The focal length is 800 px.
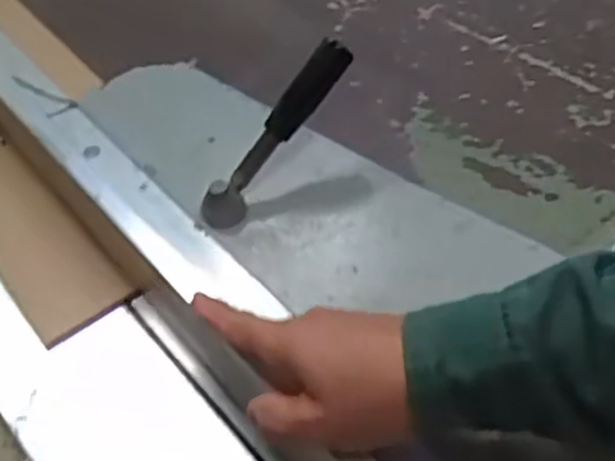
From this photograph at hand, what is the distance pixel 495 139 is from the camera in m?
0.669

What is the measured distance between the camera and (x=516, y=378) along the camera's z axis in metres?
0.356

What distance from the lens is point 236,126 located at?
61.8 centimetres

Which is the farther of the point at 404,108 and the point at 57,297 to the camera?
the point at 404,108

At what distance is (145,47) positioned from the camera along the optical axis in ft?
2.630

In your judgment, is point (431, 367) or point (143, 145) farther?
point (143, 145)

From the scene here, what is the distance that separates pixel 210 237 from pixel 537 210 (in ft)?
0.820

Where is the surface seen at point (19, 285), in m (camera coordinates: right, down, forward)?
(-0.217, 0.042, 0.619)

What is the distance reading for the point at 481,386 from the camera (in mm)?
357

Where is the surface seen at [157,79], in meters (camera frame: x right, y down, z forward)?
(-0.124, -0.125, 0.671)

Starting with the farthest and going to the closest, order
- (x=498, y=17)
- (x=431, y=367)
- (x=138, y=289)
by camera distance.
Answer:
(x=498, y=17)
(x=138, y=289)
(x=431, y=367)

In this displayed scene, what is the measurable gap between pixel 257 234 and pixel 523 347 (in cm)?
24.3

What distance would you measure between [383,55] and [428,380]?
1.488ft

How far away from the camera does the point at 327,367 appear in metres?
0.382

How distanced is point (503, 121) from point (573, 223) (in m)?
0.128

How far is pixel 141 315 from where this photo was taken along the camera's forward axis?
1.947ft

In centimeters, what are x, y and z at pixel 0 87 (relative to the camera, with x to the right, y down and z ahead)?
(-24.3, -11.3, 64.8)

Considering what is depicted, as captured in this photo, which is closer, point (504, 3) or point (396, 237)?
point (396, 237)

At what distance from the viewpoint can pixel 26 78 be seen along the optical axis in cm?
66.4

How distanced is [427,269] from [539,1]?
15.42 inches

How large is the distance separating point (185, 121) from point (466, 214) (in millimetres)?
234

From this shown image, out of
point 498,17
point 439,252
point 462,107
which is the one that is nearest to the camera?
point 439,252

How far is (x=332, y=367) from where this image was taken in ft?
1.252
